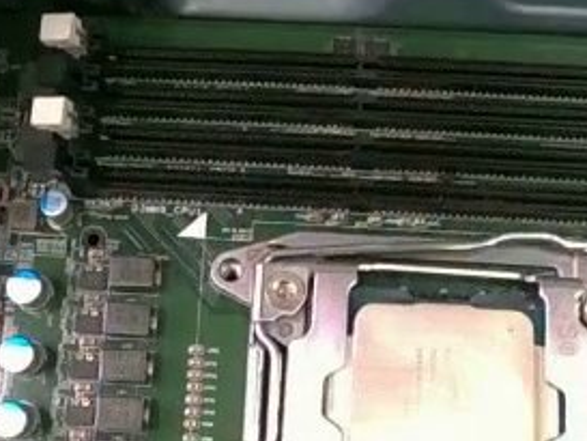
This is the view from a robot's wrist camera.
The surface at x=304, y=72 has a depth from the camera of 0.203 m.
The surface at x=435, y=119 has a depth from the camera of 0.201 m.
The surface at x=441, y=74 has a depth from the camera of 0.204 m.
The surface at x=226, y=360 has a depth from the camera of 0.187 m.
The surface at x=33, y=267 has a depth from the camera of 0.192 m.
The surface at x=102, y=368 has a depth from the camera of 0.180 m.
